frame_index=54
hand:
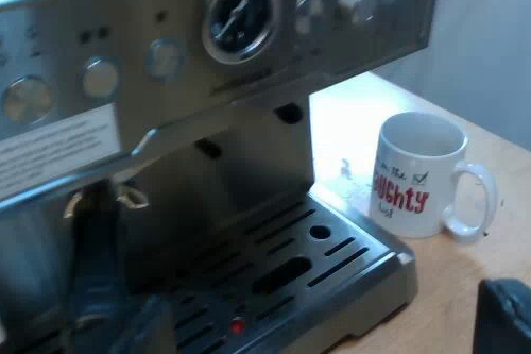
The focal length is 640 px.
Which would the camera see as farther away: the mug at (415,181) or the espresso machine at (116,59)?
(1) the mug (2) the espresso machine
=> 1
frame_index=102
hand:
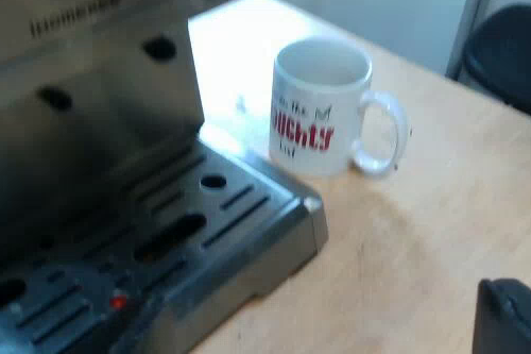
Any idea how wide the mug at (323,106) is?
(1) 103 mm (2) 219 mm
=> 1
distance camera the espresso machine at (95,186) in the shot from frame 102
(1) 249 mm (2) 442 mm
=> 2
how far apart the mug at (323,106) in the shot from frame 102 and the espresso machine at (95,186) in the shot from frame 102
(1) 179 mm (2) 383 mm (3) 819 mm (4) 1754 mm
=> 1
